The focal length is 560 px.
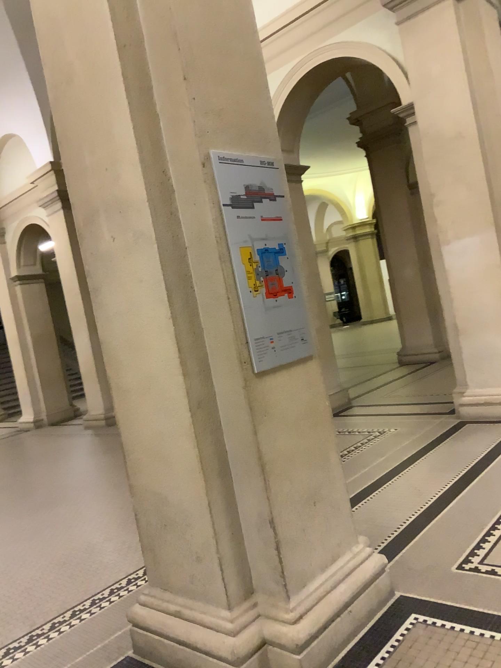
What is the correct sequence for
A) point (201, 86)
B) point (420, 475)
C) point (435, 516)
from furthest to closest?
point (420, 475) → point (435, 516) → point (201, 86)

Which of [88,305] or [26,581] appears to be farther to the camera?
[26,581]

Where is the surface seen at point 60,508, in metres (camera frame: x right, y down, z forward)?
(-1.68, 1.61, 4.93)

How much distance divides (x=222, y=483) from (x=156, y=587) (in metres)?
0.70

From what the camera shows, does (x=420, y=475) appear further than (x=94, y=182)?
Yes

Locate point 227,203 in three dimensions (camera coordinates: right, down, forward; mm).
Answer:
(-91, -503, 2271)

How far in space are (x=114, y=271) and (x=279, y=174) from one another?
0.85 meters

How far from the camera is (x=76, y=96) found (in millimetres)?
2402

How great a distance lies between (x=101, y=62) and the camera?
7.46 ft

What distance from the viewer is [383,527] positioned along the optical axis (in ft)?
10.8

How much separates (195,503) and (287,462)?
16.2 inches

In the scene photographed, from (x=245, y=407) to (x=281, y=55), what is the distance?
1654 millimetres

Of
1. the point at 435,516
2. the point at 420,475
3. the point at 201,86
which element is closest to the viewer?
the point at 201,86

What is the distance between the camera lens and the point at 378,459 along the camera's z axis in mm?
4586

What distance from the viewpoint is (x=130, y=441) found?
98.9 inches

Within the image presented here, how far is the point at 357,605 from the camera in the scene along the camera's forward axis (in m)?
2.38

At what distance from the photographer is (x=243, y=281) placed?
226cm

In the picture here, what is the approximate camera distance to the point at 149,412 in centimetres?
239

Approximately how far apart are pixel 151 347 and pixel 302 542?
102 centimetres

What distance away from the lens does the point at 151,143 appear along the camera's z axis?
87.9 inches

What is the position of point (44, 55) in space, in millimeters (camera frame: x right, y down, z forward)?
(-931, -1235, 2527)

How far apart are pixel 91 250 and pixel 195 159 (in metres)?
0.66
